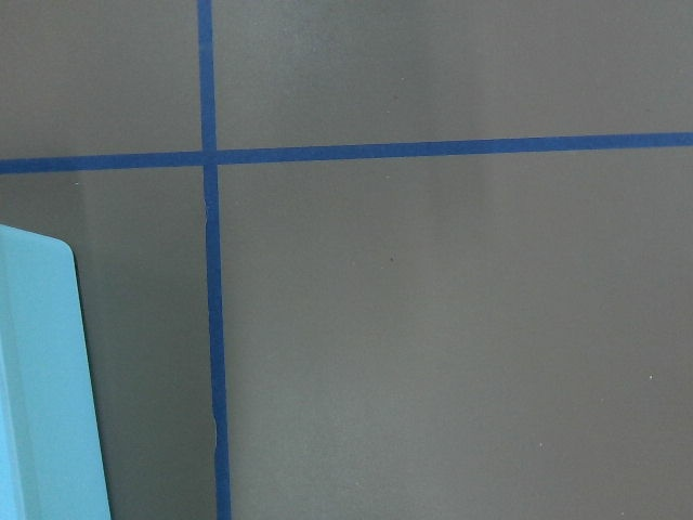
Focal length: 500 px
**Which has the lower depth value, the spot at pixel (11, 389) or the spot at pixel (532, 254)?**
the spot at pixel (11, 389)

**If I'm looking through this camera, how far away is the spot at pixel (13, 141)?**
around 34.9 cm

**Which is further off, the spot at pixel (9, 310) or the spot at pixel (193, 310)?**
the spot at pixel (193, 310)

**how far away is the spot at pixel (224, 259) from the spot at pixel (13, 141)**
around 16.9 cm

**what is distance of the spot at pixel (224, 259) to the camera**
around 35.4 cm

